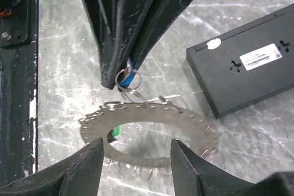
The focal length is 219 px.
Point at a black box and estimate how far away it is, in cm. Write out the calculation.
Location: (265, 57)
Edges: (249, 23), (279, 93)
Apparent size = √((279 - 249)² + (93 - 23)²) = 76 px
True size ≈ 10.1 cm
Depth = focal length × true size / apparent size = 219 × 10.1 / 76 = 29.1 cm
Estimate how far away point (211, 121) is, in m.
0.29
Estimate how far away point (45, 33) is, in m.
0.37
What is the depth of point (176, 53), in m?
0.32
